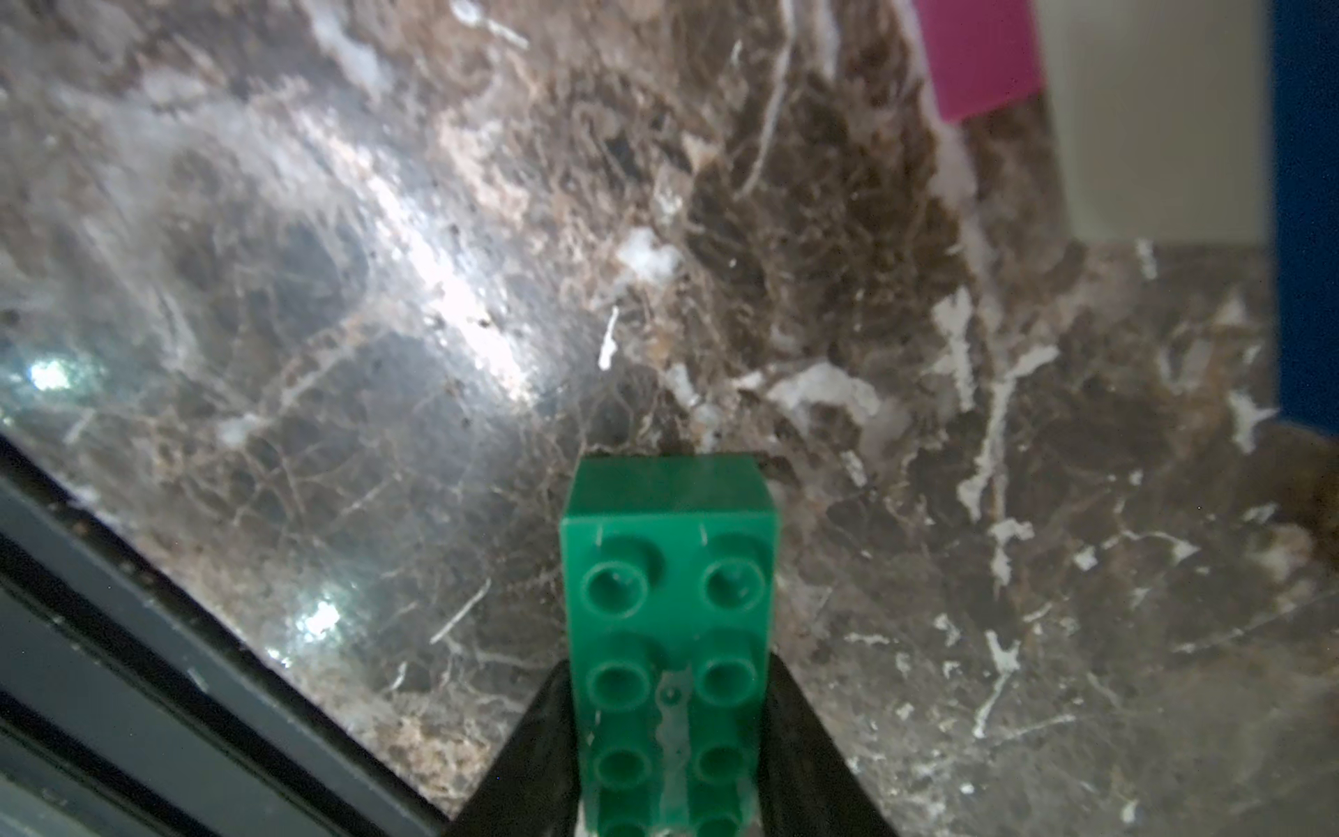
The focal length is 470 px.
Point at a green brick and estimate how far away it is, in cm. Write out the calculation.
Pixel: (667, 524)
Edges: (570, 646), (768, 646)
Span in the image = 768 - 570 = 198 px
True span ≈ 3.1 cm
Distance = focal length · true span / span in the image = 470 · 3.1 / 198 = 7.4 cm
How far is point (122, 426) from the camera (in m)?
0.08
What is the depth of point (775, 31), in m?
0.06
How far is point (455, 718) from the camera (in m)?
0.10
